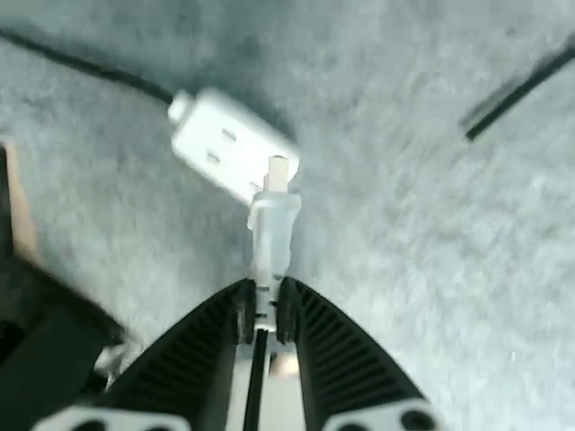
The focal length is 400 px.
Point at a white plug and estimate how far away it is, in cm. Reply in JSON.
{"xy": [220, 138], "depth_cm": 16.5}
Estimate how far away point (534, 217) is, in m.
0.20
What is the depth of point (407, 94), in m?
0.17
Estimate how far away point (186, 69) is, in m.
0.17
